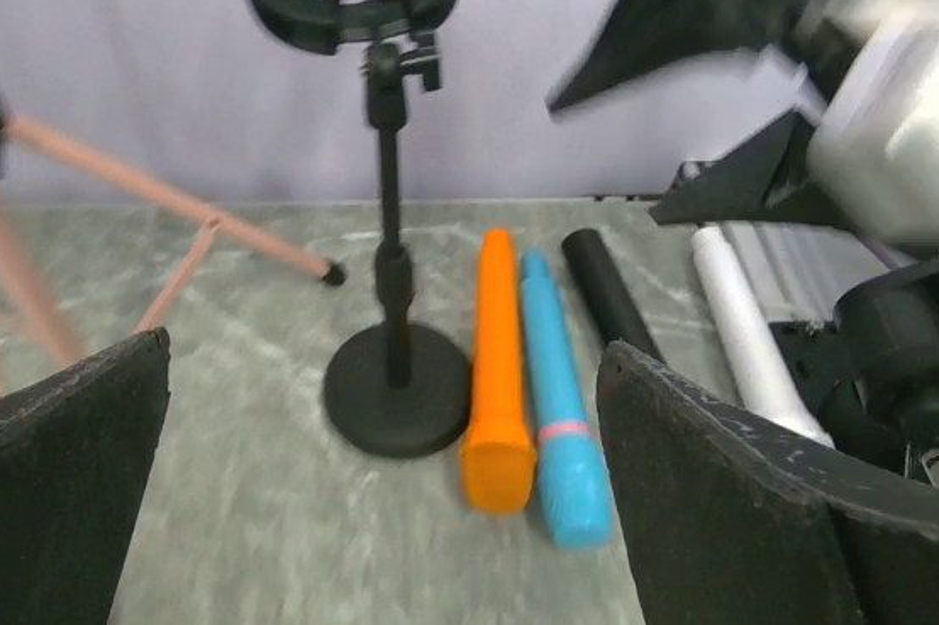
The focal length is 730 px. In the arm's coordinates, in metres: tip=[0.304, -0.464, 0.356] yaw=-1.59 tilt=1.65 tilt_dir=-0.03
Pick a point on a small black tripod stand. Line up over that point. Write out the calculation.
Small black tripod stand: pixel (400, 373)
Where the gripper would land: below the picture
Offset right in the picture ≈ -0.014 m
Offset up in the picture ≈ 0.203 m
Picture right, in the arm's axes = (cos(yaw), sin(yaw)) = (cos(-1.59), sin(-1.59)) = (-0.019, -1.000)
Picture up, in the arm's axes = (-sin(yaw), cos(yaw)) = (1.000, -0.019)
Move = offset right × picture right + offset up × picture up = -0.014 × (-0.019, -1.000) + 0.203 × (1.000, -0.019) = (0.203, 0.010) m
New position = tip + move = (0.304, -0.464) + (0.203, 0.010) = (0.507, -0.454) m
Length of the move = √(0.203² + 0.010²) = 0.203 m
Already lined up (within 0.02 m)? 0.203 ≥ 0.02, so no
